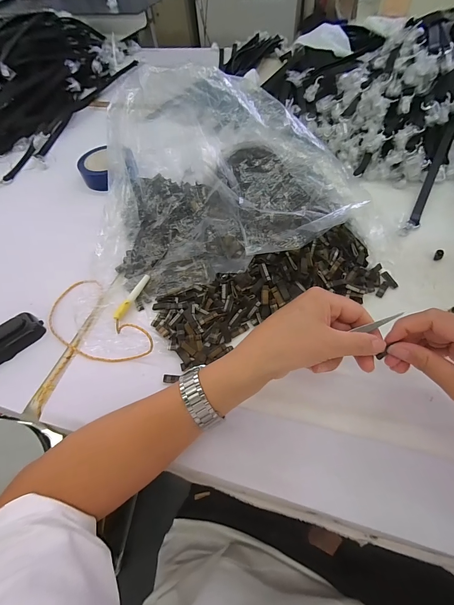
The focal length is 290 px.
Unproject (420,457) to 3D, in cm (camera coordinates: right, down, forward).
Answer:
(21.5, 17.2, 32.0)

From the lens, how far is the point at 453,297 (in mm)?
412

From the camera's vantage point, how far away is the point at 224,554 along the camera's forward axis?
35.9 cm

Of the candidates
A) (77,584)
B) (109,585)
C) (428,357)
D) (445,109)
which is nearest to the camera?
(77,584)

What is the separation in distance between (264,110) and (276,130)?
4.0cm

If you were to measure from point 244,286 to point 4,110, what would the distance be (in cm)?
83.0

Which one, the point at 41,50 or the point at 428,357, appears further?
the point at 41,50

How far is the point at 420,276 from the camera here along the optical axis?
1.443 feet

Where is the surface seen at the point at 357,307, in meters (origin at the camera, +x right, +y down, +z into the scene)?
(0.137, 0.005, 0.302)

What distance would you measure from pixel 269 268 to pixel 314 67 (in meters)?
0.543

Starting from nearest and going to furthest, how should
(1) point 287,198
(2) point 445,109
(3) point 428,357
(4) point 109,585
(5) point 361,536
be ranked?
(4) point 109,585 < (3) point 428,357 < (5) point 361,536 < (1) point 287,198 < (2) point 445,109

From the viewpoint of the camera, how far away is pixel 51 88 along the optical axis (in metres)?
0.822

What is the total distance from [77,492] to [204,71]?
547 mm

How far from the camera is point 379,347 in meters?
0.292

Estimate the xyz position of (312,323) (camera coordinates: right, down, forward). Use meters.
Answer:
(0.079, 0.020, 0.269)

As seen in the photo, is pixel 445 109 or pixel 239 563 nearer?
pixel 239 563

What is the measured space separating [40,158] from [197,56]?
67.0cm

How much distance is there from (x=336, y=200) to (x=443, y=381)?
11.14 inches

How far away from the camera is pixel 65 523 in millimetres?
240

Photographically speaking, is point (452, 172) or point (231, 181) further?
point (452, 172)

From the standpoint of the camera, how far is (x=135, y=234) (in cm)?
51.0

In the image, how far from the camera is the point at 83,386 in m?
0.365

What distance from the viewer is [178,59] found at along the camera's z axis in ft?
3.237
